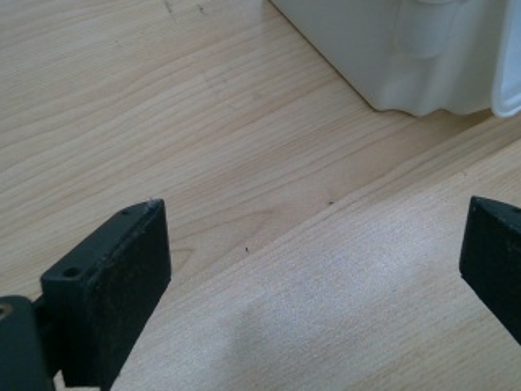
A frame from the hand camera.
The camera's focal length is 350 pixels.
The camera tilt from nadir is 31 degrees.
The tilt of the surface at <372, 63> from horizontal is 85 degrees.
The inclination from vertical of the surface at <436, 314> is 90 degrees.
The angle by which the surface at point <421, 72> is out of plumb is 12 degrees.
